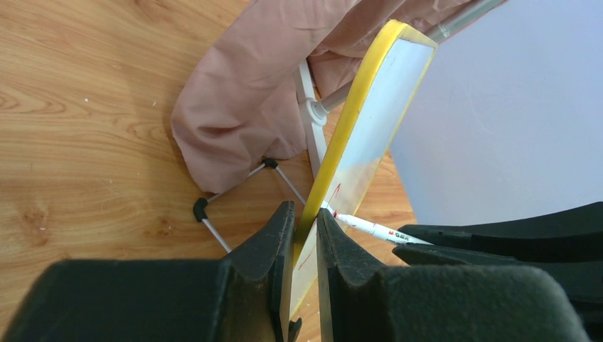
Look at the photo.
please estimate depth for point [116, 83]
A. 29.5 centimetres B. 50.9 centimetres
A
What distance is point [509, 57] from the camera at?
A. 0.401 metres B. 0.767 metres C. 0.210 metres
B
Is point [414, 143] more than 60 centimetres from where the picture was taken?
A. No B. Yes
B
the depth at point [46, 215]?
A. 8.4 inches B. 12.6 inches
A
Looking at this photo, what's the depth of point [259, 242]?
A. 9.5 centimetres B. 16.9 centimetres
A
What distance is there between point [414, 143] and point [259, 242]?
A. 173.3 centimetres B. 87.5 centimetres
B
